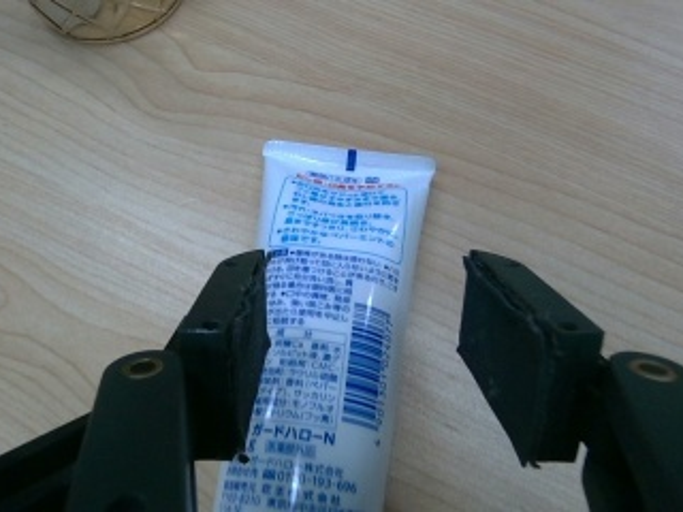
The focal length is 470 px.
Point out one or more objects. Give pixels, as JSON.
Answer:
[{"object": "white toothpaste tube", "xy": [344, 214]}]

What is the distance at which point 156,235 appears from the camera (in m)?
0.164

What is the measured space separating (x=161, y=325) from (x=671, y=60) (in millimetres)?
224

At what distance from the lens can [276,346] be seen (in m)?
0.121

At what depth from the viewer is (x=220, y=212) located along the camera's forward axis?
0.550 feet

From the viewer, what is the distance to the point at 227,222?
6.54 inches

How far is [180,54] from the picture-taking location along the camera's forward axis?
198 mm

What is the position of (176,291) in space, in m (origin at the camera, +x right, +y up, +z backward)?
(-0.056, -0.012, -0.156)

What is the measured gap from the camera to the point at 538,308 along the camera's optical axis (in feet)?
0.249

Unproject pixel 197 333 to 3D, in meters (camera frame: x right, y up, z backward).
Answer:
(-0.022, -0.012, -0.069)

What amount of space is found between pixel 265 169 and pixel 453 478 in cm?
11.4

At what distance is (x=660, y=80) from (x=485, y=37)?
71mm

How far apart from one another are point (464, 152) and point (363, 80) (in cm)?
5.2

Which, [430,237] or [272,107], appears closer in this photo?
[430,237]

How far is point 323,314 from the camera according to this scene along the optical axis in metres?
0.126

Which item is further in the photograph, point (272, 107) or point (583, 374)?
point (272, 107)

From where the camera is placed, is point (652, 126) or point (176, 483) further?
point (652, 126)

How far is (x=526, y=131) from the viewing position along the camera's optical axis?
0.180 metres
